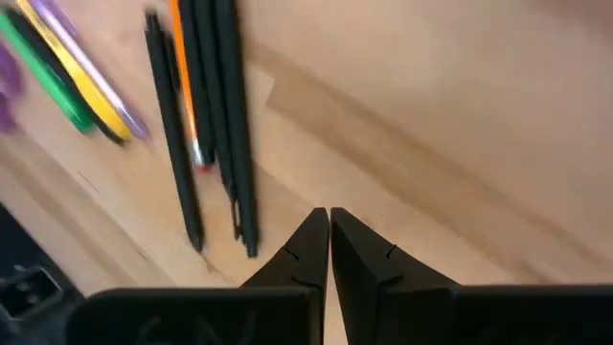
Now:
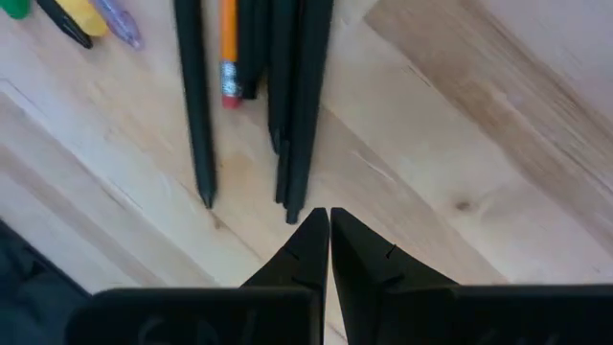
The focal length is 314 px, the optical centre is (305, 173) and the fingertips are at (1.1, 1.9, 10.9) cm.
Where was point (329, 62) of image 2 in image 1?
[253, 133]
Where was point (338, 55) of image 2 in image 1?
[258, 129]
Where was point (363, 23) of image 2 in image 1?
[268, 107]
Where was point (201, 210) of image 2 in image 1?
[197, 257]
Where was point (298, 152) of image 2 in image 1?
[245, 199]
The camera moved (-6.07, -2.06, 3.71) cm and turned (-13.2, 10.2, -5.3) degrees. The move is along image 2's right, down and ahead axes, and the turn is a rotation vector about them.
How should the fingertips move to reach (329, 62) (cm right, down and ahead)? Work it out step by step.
Same point in image 1: (253, 133)
Lens distortion: small
Corrected for the turn = (253, 133) rotated by (13.2, -10.2, 5.3) degrees = (196, 44)
Shift in x = 196 - 329 = -133 px
Pixels from centre = 196 - 305 = -109 px
Depth = (focal length × move right - pixels from centre × move ahead) / shift = (314 × (-6.07) - (-109) × 3.71) / (-133) = (-1905.98 - (-404.39)) / (-133) = -1501.59 / (-133) = 11.3 cm
Right of the camera = (x - centre x) × depth / focal length = (329 - 305) × 11.3 / 314 = 0.9 cm
Down from the camera = (y - centre y) × depth / focal length = (62 - 173) × 11.3 / 314 = -4.0 cm
Offset = (right, down, depth) - fingertips = (0.9, -4.0, 11.3) - (1.1, 1.9, 10.9) = (-0.2, -5.9, 0.4) cm
If I closed now, would that point be between the fingertips? no
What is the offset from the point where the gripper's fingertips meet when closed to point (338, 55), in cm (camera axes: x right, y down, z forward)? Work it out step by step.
Same point in image 1: (258, 129)
Lens distortion: small
Corrected for the turn = (258, 129) rotated by (13.2, -10.2, 5.3) degrees = (202, 40)
Shift in x = 202 - 338 = -136 px
Pixels from centre = 202 - 305 = -103 px
Depth = (focal length × move right - pixels from centre × move ahead) / shift = (314 × (-6.07) - (-103) × 3.71) / (-136) = (-1905.98 - (-382.13)) / (-136) = -1523.85 / (-136) = 11.2 cm
Right of the camera = (x - centre x) × depth / focal length = (338 - 305) × 11.2 / 314 = 1.2 cm
Down from the camera = (y - centre y) × depth / focal length = (55 - 173) × 11.2 / 314 = -4.2 cm
Offset = (right, down, depth) - fingertips = (1.2, -4.2, 11.2) - (1.1, 1.9, 10.9) = (0.1, -6.1, 0.3) cm
If I closed now, would that point be between the fingertips? no
